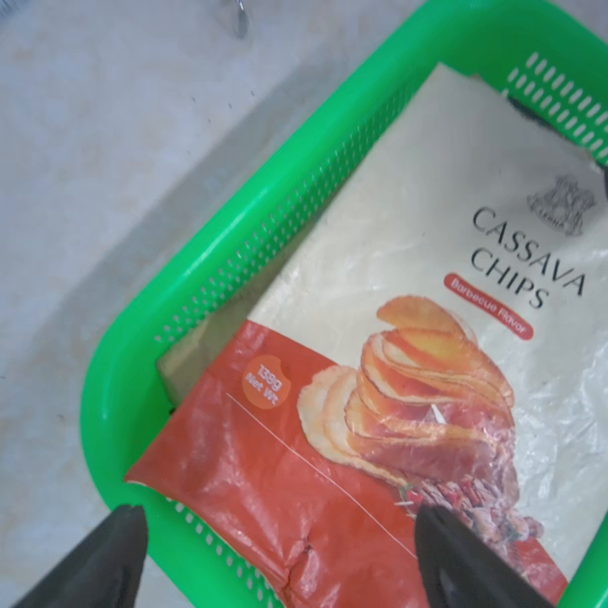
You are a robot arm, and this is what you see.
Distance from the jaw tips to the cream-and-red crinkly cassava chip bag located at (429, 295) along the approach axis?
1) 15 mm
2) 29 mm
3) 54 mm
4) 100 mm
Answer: 4
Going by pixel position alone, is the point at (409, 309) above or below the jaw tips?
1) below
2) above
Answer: 2
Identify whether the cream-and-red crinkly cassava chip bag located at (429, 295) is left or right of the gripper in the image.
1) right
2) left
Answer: 1
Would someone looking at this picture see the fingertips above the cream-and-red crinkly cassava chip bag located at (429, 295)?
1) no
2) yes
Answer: 1
